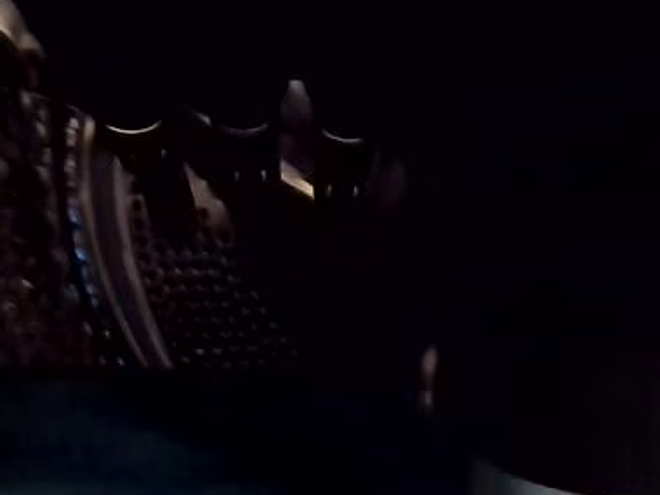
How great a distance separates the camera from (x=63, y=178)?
408 millimetres

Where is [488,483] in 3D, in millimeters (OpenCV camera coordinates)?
(20, 30, 61)

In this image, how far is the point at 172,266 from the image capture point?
419 millimetres

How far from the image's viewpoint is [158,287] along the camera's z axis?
0.425 metres

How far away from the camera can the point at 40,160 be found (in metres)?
0.403

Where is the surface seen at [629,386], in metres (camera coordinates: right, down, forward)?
(0.032, 0.015, 0.052)

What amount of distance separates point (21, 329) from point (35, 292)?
0.030 meters

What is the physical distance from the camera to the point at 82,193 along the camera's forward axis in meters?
0.412

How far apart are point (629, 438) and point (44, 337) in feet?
1.438

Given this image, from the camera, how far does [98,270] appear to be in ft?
1.406

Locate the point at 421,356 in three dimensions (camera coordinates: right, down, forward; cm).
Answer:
(1.9, 2.3, 10.8)

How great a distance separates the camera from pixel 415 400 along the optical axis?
0.103 metres

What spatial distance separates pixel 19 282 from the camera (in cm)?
40.2

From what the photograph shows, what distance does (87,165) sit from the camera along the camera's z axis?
0.406m

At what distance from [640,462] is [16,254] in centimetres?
43.9
